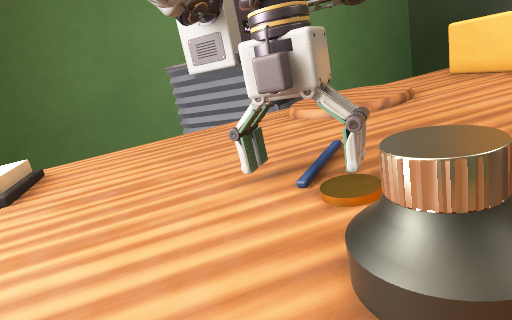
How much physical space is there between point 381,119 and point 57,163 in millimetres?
2047

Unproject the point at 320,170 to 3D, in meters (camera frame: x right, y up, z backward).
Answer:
(0.078, -0.013, -0.397)

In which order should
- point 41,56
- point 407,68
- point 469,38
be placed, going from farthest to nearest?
1. point 407,68
2. point 41,56
3. point 469,38

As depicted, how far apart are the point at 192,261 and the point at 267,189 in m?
0.14

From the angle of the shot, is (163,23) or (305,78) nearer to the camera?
(305,78)

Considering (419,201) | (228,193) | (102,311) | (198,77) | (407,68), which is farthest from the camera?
(407,68)

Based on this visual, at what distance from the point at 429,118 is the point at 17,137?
7.212ft

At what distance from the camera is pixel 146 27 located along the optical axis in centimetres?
201.8

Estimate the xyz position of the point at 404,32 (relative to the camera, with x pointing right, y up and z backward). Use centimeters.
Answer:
(117.1, 100.6, -257.8)

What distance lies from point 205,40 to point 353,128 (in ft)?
2.66

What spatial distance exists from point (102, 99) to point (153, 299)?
206.0cm

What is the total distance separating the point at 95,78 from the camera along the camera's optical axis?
1.99 m

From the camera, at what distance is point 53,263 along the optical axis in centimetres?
31.0

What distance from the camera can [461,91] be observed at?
691 millimetres

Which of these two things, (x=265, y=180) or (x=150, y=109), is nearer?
(x=265, y=180)

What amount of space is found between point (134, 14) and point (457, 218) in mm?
2208

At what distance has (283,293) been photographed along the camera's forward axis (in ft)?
0.68

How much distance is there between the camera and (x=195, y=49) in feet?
3.40

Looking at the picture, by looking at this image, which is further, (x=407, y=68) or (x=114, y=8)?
(x=407, y=68)

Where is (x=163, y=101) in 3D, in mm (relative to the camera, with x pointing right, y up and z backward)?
(-606, 383, -2140)

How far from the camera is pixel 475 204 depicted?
14.9 cm

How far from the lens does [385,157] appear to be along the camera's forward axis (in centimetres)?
17.0

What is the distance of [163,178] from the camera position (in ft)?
1.68
